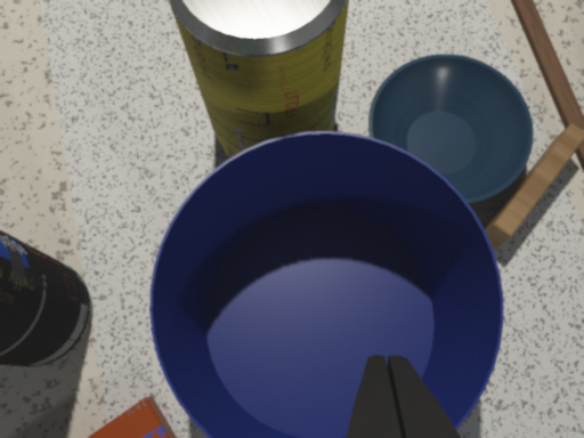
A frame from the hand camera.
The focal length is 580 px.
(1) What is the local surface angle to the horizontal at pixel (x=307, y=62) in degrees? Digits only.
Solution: 90
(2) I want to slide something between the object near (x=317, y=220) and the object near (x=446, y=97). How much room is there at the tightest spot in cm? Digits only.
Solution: 1.5
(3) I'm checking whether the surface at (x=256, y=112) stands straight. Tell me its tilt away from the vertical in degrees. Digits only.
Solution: 0
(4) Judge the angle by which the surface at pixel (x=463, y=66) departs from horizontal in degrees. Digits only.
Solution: 51
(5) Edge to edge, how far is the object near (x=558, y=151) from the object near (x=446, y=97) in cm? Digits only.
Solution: 0.5
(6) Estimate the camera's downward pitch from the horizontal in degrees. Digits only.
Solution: 73
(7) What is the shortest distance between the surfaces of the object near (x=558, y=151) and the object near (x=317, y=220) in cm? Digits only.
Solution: 3.4
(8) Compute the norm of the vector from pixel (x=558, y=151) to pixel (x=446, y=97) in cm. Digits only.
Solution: 6.3
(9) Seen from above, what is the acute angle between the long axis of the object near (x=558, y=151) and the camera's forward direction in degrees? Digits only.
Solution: 43
